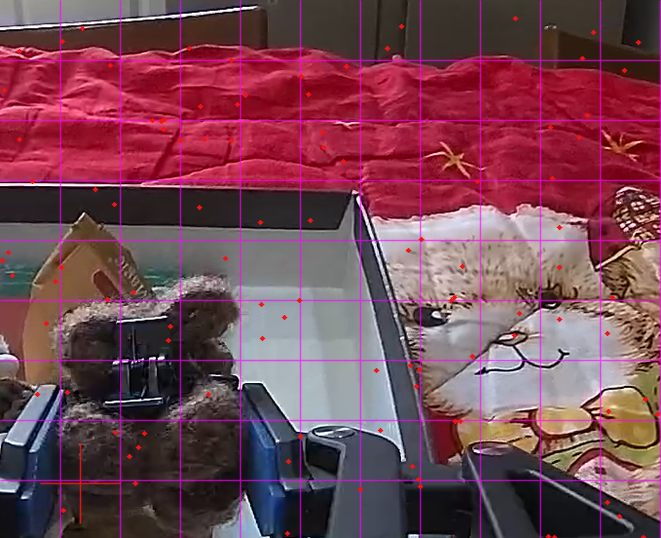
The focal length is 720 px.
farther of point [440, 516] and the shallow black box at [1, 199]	the shallow black box at [1, 199]
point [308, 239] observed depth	26.7 cm
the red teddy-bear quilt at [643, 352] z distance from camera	25.8 cm
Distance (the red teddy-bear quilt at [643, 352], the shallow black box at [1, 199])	25.0 cm
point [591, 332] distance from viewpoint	26.7 cm
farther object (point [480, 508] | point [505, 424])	point [505, 424]
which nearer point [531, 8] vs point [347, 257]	point [347, 257]
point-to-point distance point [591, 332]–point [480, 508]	20.0 cm
